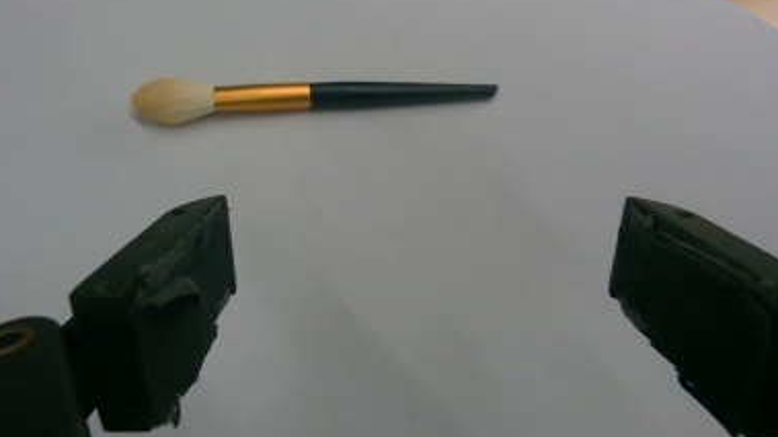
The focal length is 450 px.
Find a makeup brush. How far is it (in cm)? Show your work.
Position in the image: (173, 101)
Opposite edges: (132, 101), (458, 101)
Size in pixels = 458 - 132 = 326 px
True size: about 16.1 cm
Distance from the camera = focal length * true size / size in pixels = 450 * 16.1 / 326 = 22.2 cm
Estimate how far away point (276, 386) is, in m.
0.160
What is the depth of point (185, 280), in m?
0.073
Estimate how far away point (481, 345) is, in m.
0.177
